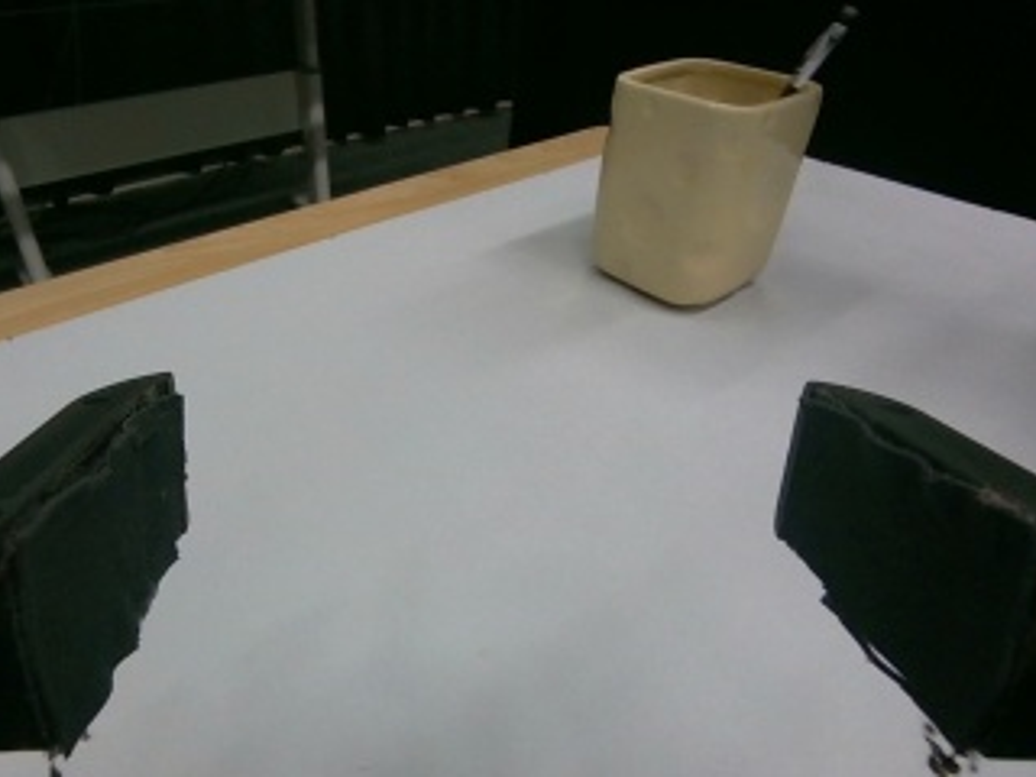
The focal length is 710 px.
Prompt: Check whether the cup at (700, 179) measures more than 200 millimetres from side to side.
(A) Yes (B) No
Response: (B) No

